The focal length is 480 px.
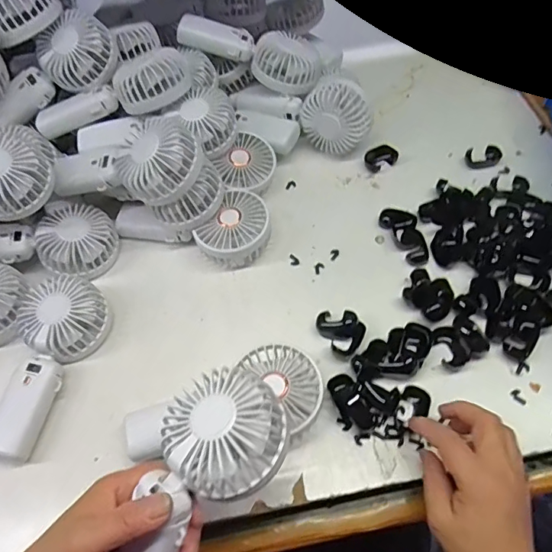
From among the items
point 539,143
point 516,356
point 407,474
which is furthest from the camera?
point 539,143

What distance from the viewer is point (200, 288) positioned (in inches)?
21.29

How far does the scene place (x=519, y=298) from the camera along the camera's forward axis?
49.8cm

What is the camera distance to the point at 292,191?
0.610 meters

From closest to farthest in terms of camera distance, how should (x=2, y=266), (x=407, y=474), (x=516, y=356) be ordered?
(x=407, y=474) < (x=516, y=356) < (x=2, y=266)

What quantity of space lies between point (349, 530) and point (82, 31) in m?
0.600

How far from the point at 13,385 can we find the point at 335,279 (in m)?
0.342

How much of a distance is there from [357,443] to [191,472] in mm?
186

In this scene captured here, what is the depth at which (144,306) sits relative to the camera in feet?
1.748

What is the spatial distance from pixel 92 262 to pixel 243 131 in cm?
24.4

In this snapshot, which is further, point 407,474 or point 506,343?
point 506,343

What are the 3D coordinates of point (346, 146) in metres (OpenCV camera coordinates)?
(0.090, -0.166, 0.613)

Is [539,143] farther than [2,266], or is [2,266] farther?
[539,143]

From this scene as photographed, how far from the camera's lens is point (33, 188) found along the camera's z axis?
0.488 meters

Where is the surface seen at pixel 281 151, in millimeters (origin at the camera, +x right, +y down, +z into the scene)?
(7, -156, 601)

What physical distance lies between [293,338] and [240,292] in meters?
0.083

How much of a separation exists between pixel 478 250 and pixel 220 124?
322mm

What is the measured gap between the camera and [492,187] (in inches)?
23.22

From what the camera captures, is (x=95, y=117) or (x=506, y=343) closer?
(x=506, y=343)

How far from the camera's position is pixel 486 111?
0.674 m

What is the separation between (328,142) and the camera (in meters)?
0.618

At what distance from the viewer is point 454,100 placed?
2.259 feet

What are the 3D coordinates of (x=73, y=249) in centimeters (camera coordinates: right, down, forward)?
(-22.3, -2.9, 52.5)
